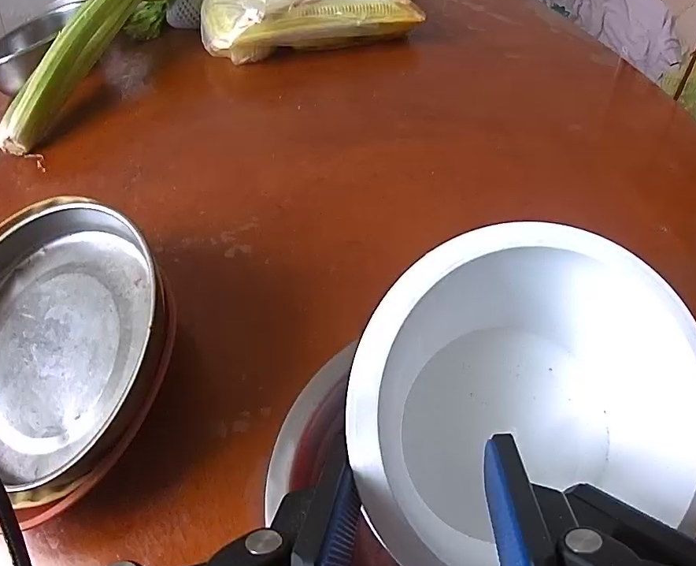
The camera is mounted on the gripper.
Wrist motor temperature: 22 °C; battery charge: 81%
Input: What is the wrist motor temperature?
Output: 22 °C
Input: What's the z-distance of the bagged yellow package seen at (309,15) from the camera? (in centimeters) Number only.
Output: 41
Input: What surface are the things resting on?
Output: A reddish-brown wooden table
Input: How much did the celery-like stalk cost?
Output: I can't tell its price from the photo.
Input: Tell me how far into the scene the spot at (568,127) sits, measured from the camera. (in centimeters) Number only.
Output: 36
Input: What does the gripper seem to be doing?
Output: Gripping the rim of a metal pot or bowl
